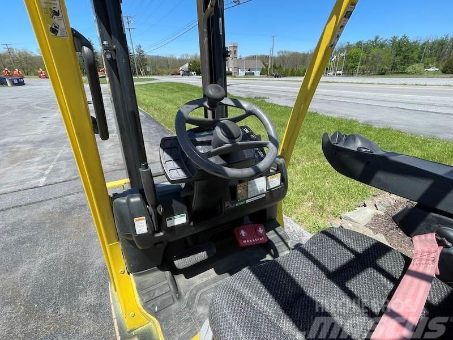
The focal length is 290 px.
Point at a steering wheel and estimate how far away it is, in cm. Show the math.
Position in the image: (225, 135)
Edge pixels: (180, 109), (273, 162)
Apparent size = sqrt((273 - 180)^2 + (162 - 109)^2) = 107 px
True size: about 34.7 cm
Depth = focal length * true size / apparent size = 290 * 34.7 / 107 = 94.0 cm
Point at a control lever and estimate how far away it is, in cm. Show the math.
Position in the image: (150, 194)
Edge pixels: (144, 162), (157, 232)
Apparent size = sqrt((157 - 144)^2 + (232 - 162)^2) = 71 px
True size: about 23.2 cm
Depth = focal length * true size / apparent size = 290 * 23.2 / 71 = 94.8 cm
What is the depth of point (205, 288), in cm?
118.2
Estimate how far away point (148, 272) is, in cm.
116.1
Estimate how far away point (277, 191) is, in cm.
125.9
